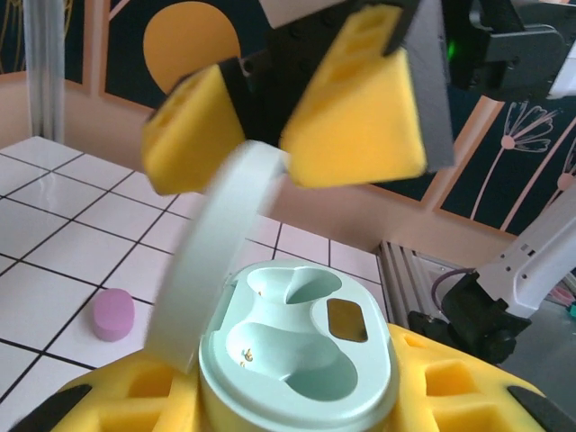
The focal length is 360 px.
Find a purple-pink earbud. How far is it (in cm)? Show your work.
Pixel: (113, 313)
Edges: (113, 288), (113, 341)
Size in the image = 341 - 288 = 53 px
Real size ~ 6.0 cm
Depth = focal length * real size / size in the image = 360 * 6.0 / 53 = 40.8 cm
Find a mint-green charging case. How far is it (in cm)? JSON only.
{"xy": [297, 361], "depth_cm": 7.2}
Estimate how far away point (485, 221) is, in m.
0.731
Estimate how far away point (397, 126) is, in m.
0.092
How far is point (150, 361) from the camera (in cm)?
7.0
